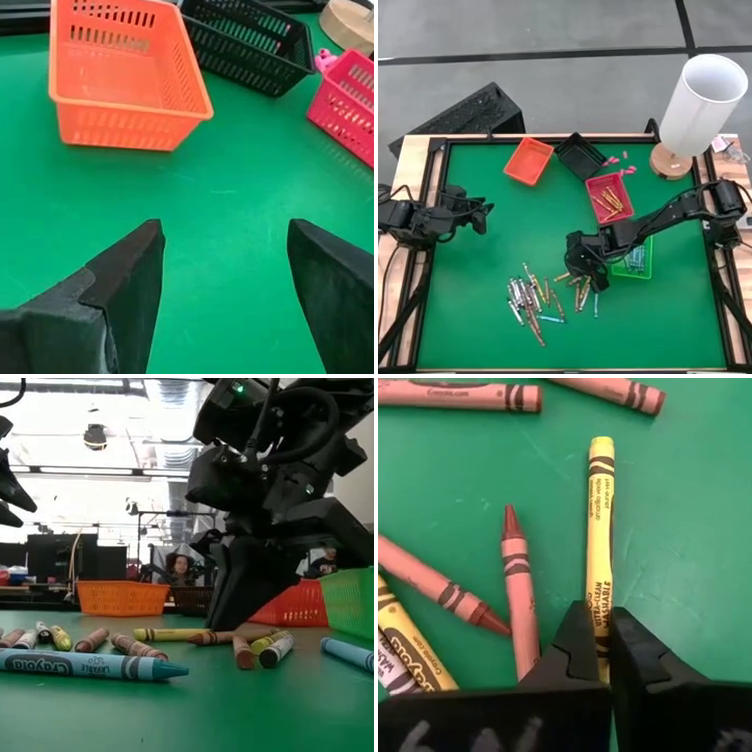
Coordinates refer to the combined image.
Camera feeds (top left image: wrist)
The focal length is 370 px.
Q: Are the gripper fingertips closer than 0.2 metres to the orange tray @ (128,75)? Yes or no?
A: No
